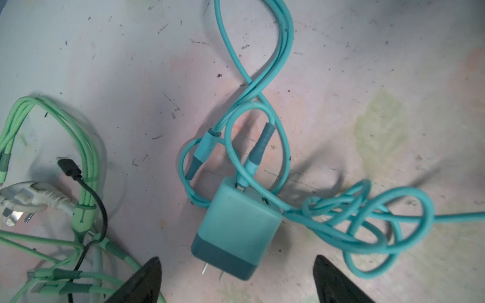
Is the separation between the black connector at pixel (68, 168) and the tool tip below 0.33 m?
yep
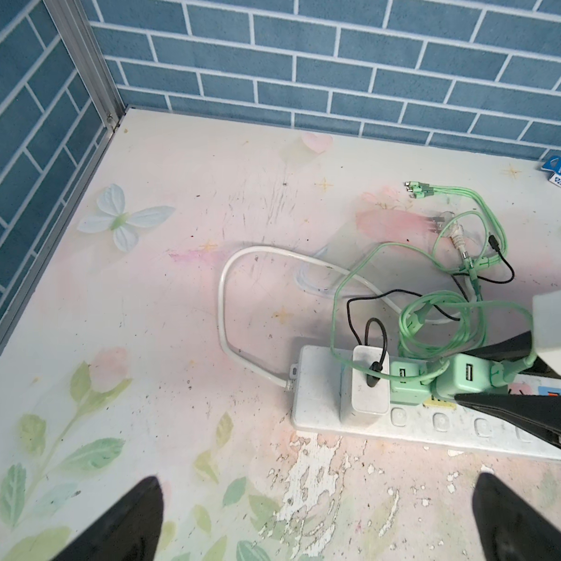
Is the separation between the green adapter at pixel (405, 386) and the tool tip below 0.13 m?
nope
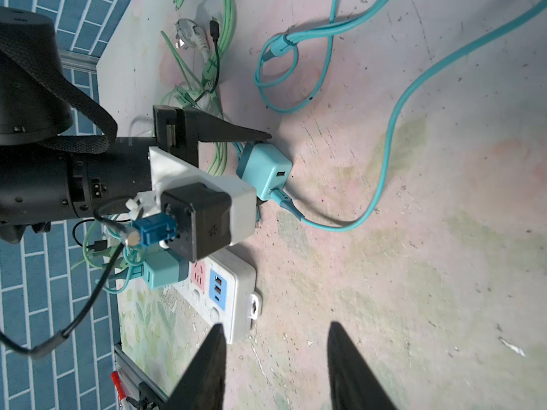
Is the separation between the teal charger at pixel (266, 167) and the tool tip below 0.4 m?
yep
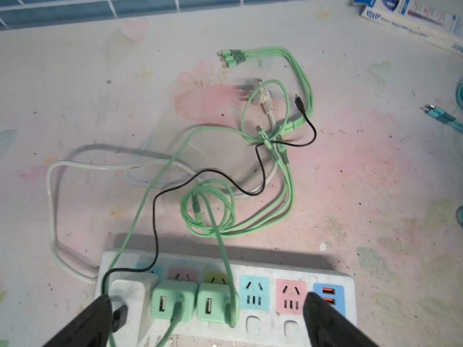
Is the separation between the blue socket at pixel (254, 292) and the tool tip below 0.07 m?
nope
